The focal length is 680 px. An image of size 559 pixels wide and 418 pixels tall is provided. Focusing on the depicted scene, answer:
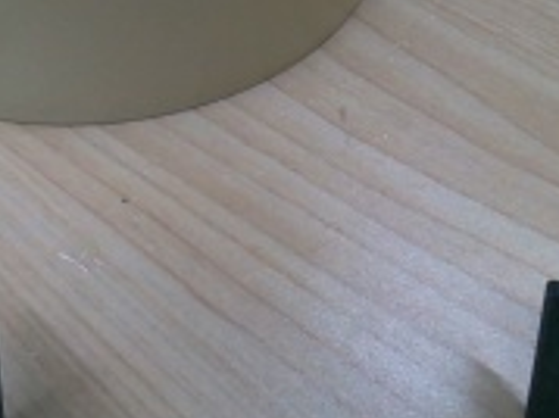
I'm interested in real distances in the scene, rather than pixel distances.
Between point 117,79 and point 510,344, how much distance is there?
79 mm

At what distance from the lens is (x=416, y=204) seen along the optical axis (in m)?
0.12

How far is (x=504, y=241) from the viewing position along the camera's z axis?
0.12 meters

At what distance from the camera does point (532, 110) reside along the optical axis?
0.14 metres

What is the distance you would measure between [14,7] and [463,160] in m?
0.08

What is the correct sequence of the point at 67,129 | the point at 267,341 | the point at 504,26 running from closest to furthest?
the point at 267,341 → the point at 67,129 → the point at 504,26

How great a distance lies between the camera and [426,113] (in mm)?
136

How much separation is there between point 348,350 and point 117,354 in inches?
1.43

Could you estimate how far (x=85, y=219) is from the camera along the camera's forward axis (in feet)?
0.38

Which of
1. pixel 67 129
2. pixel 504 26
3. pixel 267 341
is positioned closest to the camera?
pixel 267 341

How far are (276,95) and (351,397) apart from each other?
0.06 meters

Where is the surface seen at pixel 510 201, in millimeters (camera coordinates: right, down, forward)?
(40, -1, 126)

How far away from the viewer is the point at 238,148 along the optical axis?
0.13 meters

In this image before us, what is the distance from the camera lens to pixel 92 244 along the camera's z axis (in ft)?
0.37

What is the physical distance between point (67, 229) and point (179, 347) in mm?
30

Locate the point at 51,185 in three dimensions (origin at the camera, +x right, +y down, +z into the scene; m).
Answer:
(-0.041, -0.004, 0.120)

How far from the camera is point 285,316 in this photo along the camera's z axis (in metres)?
0.11

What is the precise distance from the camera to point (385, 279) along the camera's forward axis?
0.12m

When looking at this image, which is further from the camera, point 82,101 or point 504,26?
point 504,26

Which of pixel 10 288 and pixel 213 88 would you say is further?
pixel 213 88

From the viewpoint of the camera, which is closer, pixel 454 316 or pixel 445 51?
pixel 454 316

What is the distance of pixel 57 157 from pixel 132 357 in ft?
0.14

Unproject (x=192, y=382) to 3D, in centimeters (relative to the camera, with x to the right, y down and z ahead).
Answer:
(-1.4, 2.7, 10.2)
